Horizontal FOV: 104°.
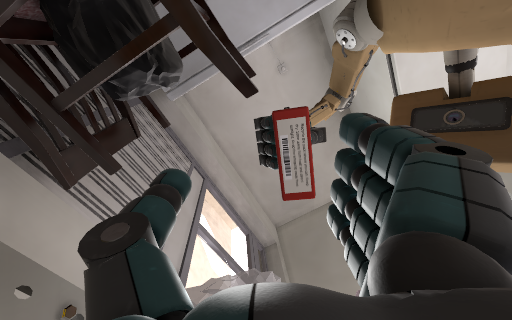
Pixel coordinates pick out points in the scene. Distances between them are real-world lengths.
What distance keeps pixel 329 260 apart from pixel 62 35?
243.5 centimetres

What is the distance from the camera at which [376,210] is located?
0.115 metres

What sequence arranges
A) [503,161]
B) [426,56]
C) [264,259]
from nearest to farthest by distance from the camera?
1. [503,161]
2. [426,56]
3. [264,259]

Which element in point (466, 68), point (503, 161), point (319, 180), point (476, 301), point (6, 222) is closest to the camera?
point (476, 301)

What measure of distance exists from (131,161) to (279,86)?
149.1 cm

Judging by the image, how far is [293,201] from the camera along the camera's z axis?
8.682 feet

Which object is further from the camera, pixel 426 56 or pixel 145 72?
pixel 426 56

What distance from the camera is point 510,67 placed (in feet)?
4.497

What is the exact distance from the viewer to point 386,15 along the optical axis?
0.365 m

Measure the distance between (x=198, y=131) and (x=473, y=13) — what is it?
1.771m

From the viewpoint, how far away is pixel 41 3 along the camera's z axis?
0.457m

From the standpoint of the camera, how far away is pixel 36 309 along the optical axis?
0.427ft

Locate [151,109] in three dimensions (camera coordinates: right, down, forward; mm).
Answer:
(-439, -212, 843)

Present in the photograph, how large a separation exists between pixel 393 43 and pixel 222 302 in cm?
49.3

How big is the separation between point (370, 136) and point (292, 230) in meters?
2.725

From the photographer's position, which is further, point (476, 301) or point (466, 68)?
point (466, 68)

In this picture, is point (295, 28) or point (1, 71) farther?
point (295, 28)

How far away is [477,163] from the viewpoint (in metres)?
0.070

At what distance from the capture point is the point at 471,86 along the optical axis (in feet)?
1.052

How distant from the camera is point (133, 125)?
0.877 metres

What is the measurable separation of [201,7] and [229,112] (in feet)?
4.742

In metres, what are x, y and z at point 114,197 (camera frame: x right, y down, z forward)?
(-0.625, 0.166, 0.886)

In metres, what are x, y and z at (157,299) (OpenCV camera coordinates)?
(-0.036, 0.051, 0.073)
